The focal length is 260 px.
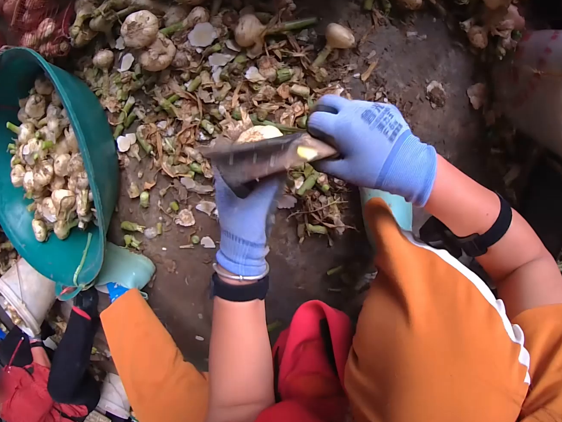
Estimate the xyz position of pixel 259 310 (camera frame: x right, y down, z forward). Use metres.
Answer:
(-0.026, 0.118, 0.297)

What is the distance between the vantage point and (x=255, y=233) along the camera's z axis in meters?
0.26

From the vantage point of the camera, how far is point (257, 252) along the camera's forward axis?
26.9cm

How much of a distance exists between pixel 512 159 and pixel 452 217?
38.2 cm

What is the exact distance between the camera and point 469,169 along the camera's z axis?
42.4 centimetres

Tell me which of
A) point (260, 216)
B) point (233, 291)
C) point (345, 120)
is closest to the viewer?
point (345, 120)

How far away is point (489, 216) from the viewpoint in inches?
8.40

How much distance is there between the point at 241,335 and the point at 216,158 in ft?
0.67

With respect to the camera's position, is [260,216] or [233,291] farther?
[233,291]

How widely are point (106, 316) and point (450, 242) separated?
2.220 ft

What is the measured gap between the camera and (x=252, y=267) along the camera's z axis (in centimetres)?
27.1

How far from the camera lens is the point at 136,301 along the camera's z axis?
1.618ft

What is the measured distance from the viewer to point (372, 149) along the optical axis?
22.8 cm

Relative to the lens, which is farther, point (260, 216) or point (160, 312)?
point (160, 312)

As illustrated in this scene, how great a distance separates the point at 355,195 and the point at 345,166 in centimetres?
26.5

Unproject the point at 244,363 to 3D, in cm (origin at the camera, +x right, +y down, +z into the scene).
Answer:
(-4.5, 18.0, 27.3)

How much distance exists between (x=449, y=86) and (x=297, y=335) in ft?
1.62

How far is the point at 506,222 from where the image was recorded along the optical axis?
8.21 inches

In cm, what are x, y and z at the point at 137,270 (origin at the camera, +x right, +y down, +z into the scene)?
(-34.5, 14.5, 55.6)

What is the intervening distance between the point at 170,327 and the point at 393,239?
802mm

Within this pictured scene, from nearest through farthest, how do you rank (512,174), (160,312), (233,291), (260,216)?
(260,216) → (233,291) → (512,174) → (160,312)

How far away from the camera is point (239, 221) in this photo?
25.8cm
